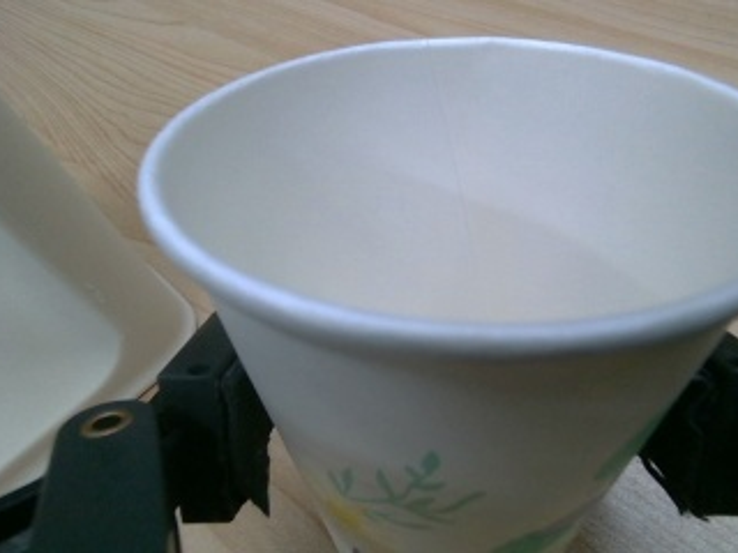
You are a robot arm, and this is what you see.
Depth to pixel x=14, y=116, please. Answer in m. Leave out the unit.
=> 0.097
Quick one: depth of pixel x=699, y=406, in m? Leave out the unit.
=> 0.065
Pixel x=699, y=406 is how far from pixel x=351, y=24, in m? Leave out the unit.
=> 0.241
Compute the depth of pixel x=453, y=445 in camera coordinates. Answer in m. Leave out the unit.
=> 0.047
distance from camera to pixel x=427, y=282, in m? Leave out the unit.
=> 0.091
